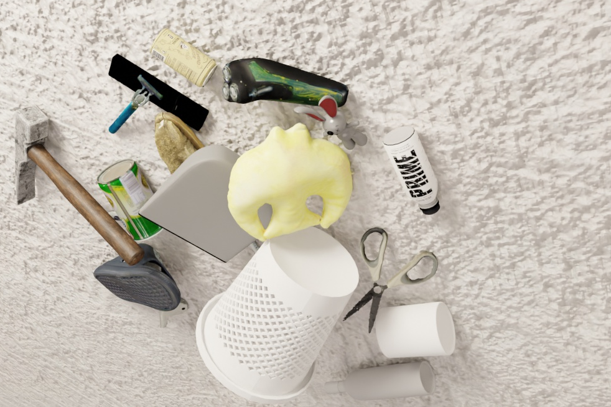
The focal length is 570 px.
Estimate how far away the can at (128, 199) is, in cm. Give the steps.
Edges: (113, 163), (151, 237)
Actual size: about 13.1 cm
Size in the image = sqrt((151 - 113)^2 + (237 - 163)^2) = 83 px
Distance from the camera = focal length * actual size / size in the image = 570 * 13.1 / 83 = 90.0 cm
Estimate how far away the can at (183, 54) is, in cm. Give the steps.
Edges: (155, 39), (211, 76)
Actual size: about 8.5 cm
Size in the image = sqrt((211 - 155)^2 + (76 - 39)^2) = 67 px
Distance from the camera = focal length * actual size / size in the image = 570 * 8.5 / 67 = 72.3 cm
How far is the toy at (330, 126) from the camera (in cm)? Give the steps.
Edges: (305, 105), (361, 145)
Actual size: about 8.2 cm
Size in the image = sqrt((361 - 305)^2 + (145 - 105)^2) = 69 px
Distance from the camera = focal length * actual size / size in the image = 570 * 8.2 / 69 = 67.7 cm
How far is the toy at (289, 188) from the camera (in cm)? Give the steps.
Edges: (228, 182), (353, 182)
Actual size: about 15.9 cm
Size in the image = 353 - 228 = 125 px
Distance from the camera = focal length * actual size / size in the image = 570 * 15.9 / 125 = 72.5 cm
